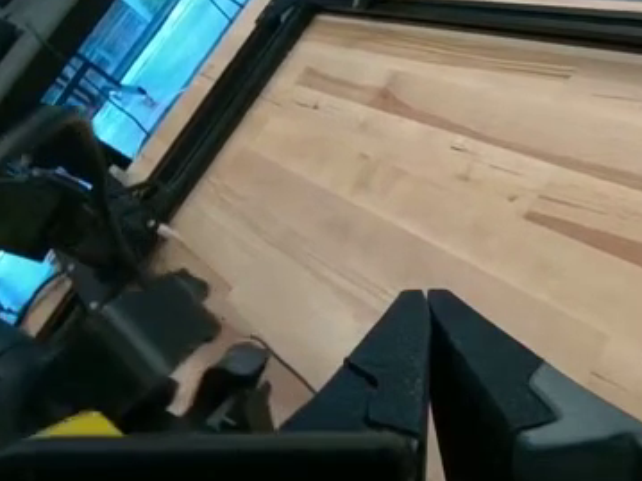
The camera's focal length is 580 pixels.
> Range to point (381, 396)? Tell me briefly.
0.066 m from the camera.
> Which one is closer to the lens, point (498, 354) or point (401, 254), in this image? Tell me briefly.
Should be point (498, 354).
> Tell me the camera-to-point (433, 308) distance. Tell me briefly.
0.095 m.
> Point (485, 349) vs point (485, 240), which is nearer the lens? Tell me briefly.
The closer one is point (485, 349).
